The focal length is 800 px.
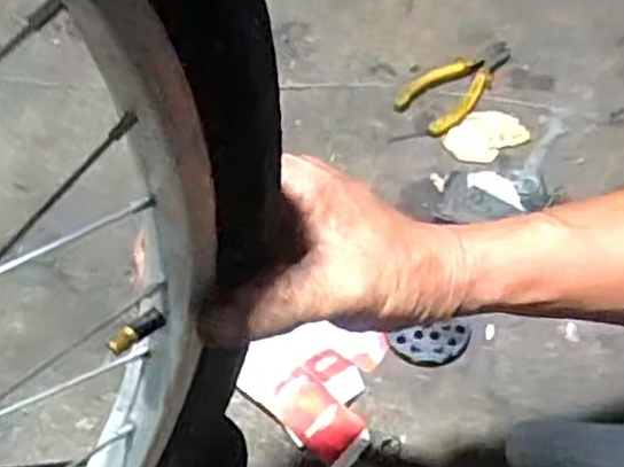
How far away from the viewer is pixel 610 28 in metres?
0.822

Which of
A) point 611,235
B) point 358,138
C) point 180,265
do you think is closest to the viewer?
point 180,265

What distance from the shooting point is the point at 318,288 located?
301 mm

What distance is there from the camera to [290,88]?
2.802 feet

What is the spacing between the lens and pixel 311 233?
0.315 metres

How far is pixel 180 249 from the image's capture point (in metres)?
0.276

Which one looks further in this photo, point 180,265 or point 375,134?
point 375,134

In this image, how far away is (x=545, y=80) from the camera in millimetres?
839

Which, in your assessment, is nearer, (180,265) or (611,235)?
(180,265)

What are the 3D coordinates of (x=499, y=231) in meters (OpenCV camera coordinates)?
(0.084, -0.001, 0.361)

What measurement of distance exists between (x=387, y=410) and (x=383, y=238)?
1.205 ft

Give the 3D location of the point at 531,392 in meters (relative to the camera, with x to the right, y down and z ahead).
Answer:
(0.185, 0.134, 0.673)

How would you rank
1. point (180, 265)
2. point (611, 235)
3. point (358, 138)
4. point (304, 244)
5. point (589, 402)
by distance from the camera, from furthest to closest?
point (358, 138) > point (589, 402) > point (611, 235) > point (304, 244) > point (180, 265)

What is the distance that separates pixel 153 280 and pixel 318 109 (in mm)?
551

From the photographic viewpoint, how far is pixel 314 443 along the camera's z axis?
0.620 metres

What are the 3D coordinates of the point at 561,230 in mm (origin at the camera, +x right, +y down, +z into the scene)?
(110, -1, 357)

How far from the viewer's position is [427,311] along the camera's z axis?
338 mm

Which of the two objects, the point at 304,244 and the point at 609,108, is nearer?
the point at 304,244

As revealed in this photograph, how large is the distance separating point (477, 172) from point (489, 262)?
0.441 meters

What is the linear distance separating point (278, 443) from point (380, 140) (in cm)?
33.3

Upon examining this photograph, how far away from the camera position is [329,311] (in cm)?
30.2

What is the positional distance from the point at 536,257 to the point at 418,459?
0.330 metres

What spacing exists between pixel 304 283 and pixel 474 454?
397 mm
